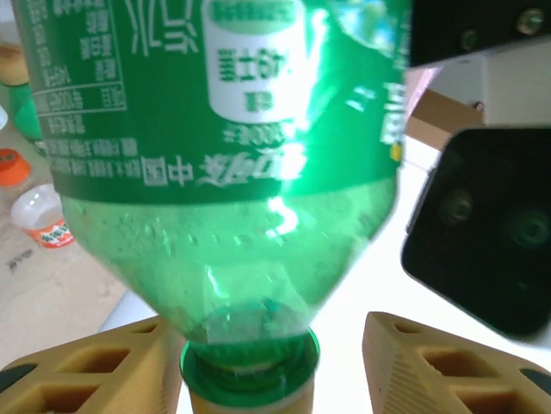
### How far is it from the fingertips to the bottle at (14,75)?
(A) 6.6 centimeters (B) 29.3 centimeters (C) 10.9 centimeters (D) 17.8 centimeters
B

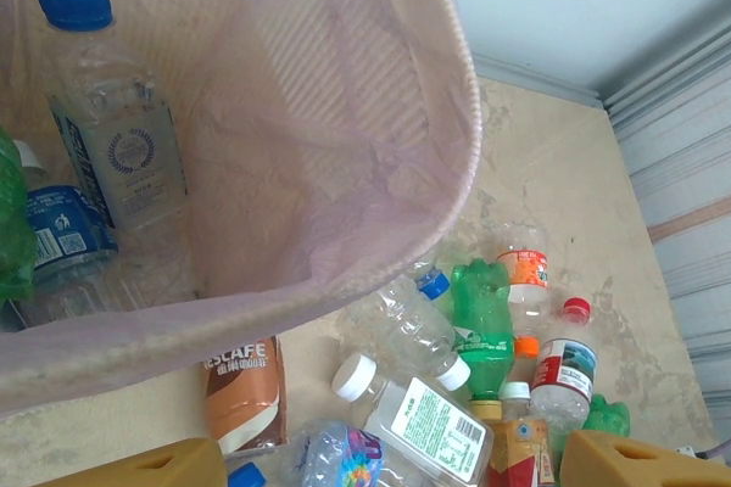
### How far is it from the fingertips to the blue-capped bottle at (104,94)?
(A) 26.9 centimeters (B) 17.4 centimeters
A

